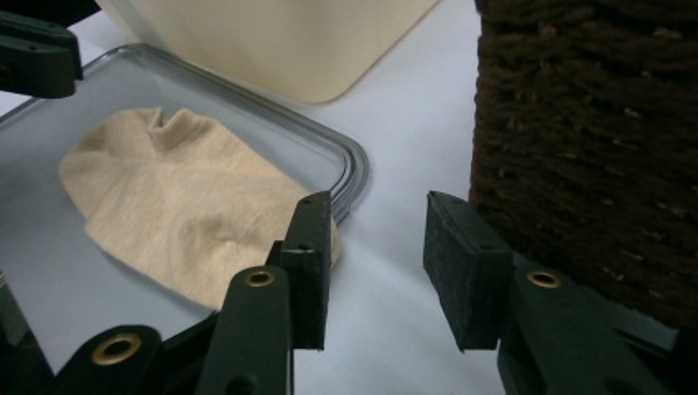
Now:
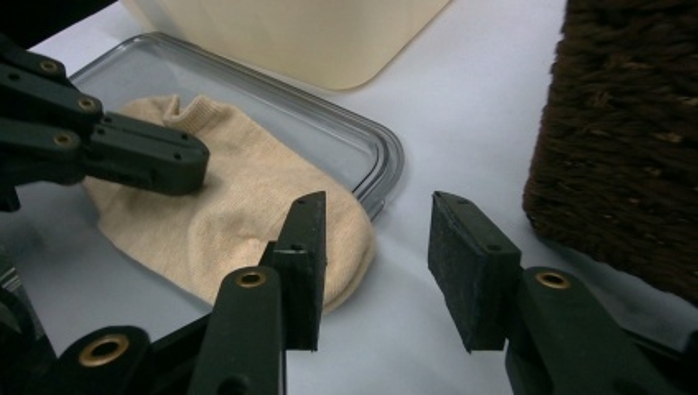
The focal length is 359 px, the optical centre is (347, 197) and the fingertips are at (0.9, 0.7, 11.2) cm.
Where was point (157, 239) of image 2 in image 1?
[140, 241]
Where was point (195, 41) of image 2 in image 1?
[178, 54]
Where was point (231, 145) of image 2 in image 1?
[211, 156]
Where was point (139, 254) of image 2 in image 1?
[123, 254]
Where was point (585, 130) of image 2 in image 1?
[506, 149]
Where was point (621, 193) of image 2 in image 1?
[539, 201]
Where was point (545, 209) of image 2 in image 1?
[486, 215]
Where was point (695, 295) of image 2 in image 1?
[602, 287]
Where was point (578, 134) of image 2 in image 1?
[501, 151]
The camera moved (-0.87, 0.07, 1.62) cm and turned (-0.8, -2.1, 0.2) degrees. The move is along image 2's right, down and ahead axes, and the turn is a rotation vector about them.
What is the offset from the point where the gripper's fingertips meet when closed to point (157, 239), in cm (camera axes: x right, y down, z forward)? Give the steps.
Same point in image 1: (140, 241)
Lens distortion: small
Without the rotation = (140, 241) rotated by (0.8, 2.1, -0.2) degrees = (158, 236)
Shift in y = 236 − 239 = -3 px, too small to triangulate
Depth ≈ 15.8 cm
Right of the camera = (x − centre x) × depth / focal length = (157 − 347) × 15.8 / 359 = -8.4 cm
Down from the camera = (y − centre y) × depth / focal length = (239 − 197) × 15.8 / 359 = 1.8 cm
From the fingertips = (right, down, depth) − fingertips = (-8.4, 1.8, 15.8) − (0.9, 0.7, 11.2) = (-9.3, 1.1, 4.6) cm
Would closing now pinch that exact spot? no
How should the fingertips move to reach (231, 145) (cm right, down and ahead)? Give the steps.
Same point in image 1: (211, 156)
Lens distortion: small
Without the rotation = (211, 156) rotated by (0.8, 2.1, -0.2) degrees = (225, 152)
Shift in y = 152 − 145 = 7 px, too small to triangulate
Depth ≈ 17.2 cm
Right of the camera = (x − centre x) × depth / focal length = (231 − 347) × 17.2 / 359 = -5.6 cm
Down from the camera = (y − centre y) × depth / focal length = (145 − 197) × 17.2 / 359 = -2.5 cm
From the fingertips = (right, down, depth) − fingertips = (-5.6, -2.5, 17.2) − (0.9, 0.7, 11.2) = (-6.5, -3.2, 6.0) cm
Would closing now pinch that exact spot? no
